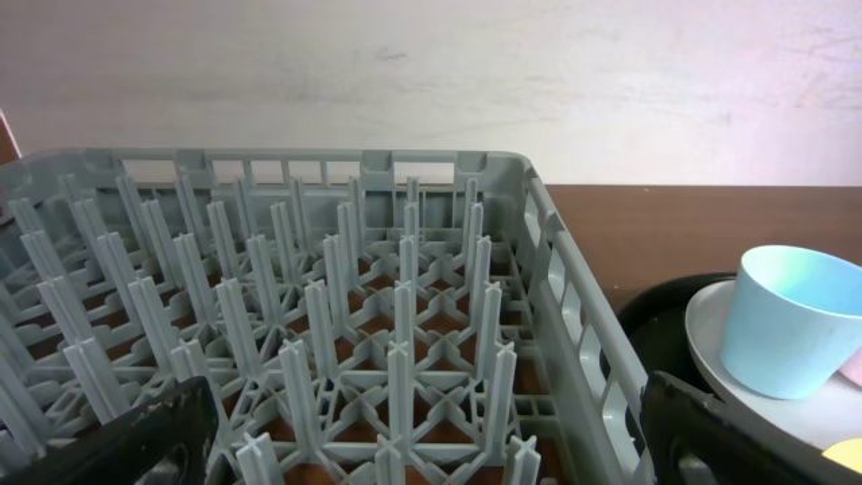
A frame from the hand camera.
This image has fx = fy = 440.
(1) remaining fingertip advance to the light-blue cup seen at 795,318? No need to be exact.
Solution: 15 cm
(2) The light-blue cup seen at 795,318 is on the left or the right of the end effector?
Solution: right
